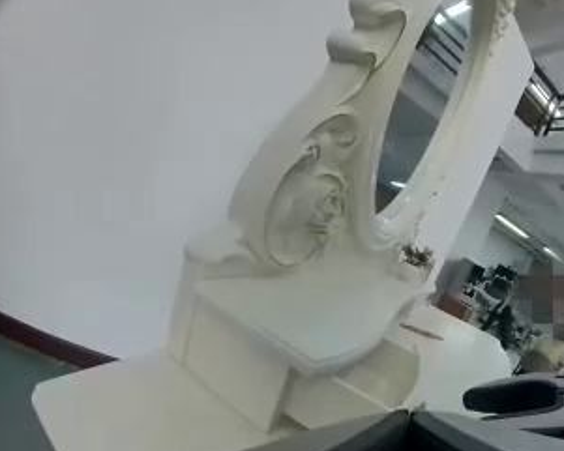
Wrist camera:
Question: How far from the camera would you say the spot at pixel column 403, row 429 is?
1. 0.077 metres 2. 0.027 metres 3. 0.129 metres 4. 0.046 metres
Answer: 1

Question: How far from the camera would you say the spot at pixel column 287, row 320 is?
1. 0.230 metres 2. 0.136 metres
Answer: 1

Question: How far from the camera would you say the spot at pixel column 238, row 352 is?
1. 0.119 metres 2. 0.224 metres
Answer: 2

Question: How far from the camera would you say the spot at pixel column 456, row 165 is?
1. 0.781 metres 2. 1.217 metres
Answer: 1

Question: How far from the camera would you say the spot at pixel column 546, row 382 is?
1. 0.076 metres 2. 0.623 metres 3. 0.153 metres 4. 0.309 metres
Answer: 3

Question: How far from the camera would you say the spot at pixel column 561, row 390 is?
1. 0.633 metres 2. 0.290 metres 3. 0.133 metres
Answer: 3

